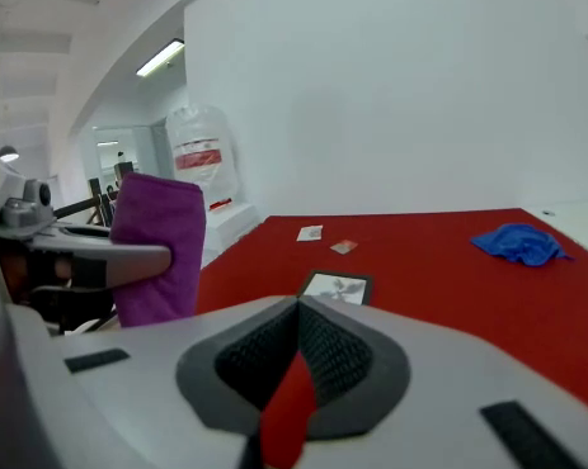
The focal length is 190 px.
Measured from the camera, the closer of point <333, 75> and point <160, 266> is point <160, 266>.
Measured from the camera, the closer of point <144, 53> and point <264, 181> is point <264, 181>.
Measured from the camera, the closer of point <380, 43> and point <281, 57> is point <380, 43>.
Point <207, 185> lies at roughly 73 cm from the camera.
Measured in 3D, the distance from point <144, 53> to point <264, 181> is 389 cm.
